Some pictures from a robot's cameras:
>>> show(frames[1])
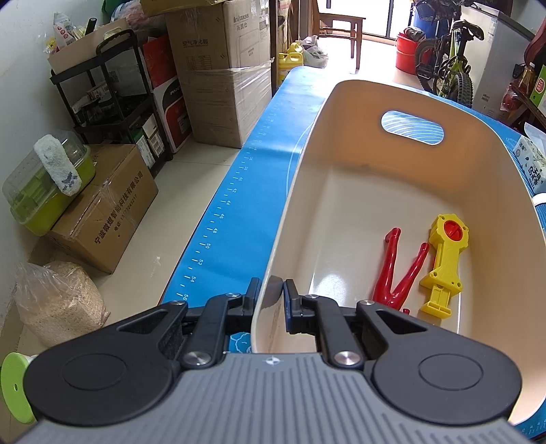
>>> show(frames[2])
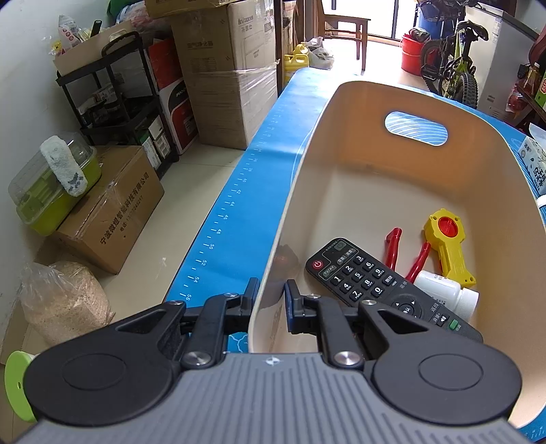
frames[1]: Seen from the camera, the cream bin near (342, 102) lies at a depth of 0.243 metres.
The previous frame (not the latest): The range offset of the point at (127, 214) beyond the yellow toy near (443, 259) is 0.538 metres.
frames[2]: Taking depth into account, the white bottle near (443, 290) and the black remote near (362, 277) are 0.071 metres apart.
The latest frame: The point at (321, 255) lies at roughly 0.220 metres from the camera.
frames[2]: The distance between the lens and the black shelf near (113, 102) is 0.695 metres.
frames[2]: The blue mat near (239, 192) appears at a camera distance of 0.297 metres.
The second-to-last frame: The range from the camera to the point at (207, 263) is 0.240 metres.
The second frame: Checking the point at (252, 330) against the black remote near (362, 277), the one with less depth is the point at (252, 330).
